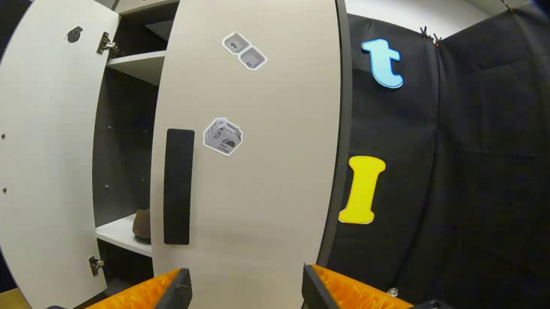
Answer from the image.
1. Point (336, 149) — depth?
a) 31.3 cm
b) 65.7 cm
a)
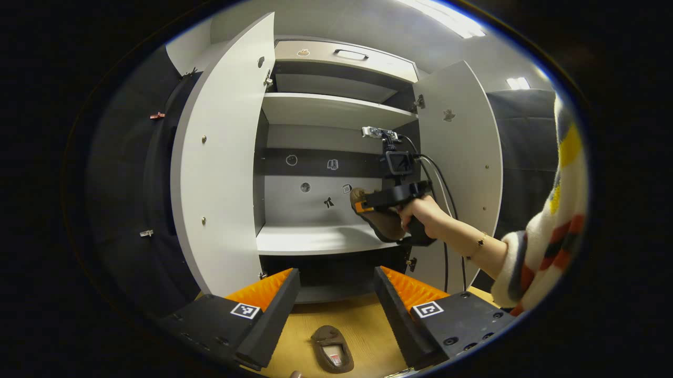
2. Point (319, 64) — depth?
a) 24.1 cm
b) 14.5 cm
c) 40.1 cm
c)
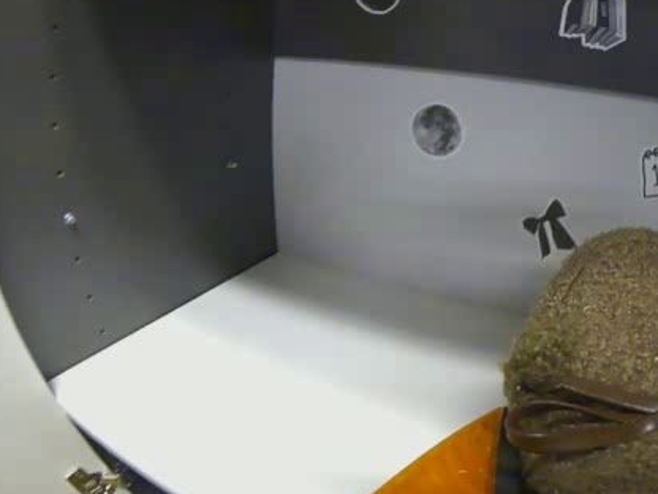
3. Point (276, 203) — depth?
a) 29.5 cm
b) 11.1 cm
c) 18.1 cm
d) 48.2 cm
d)
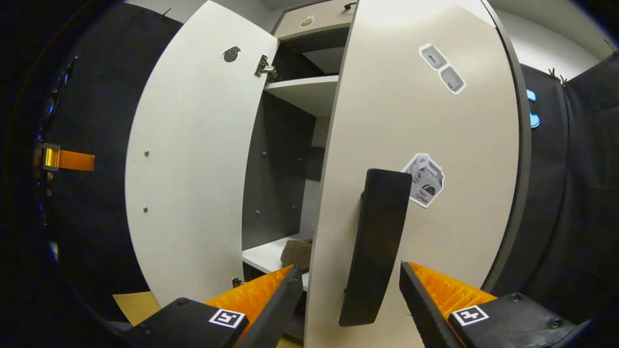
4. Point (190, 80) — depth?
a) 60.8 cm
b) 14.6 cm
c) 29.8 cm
c)
